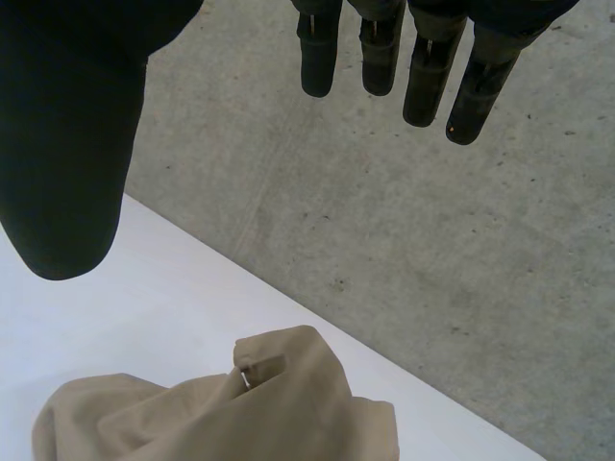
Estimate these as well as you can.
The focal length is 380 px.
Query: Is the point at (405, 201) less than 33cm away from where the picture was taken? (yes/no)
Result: No.
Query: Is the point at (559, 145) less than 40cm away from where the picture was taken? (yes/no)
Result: No.
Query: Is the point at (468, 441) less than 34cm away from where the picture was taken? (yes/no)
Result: No.
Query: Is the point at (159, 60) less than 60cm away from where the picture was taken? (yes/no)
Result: No.
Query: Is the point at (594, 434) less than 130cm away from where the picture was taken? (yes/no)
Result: Yes.
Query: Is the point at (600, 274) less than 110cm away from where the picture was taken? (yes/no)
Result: Yes.
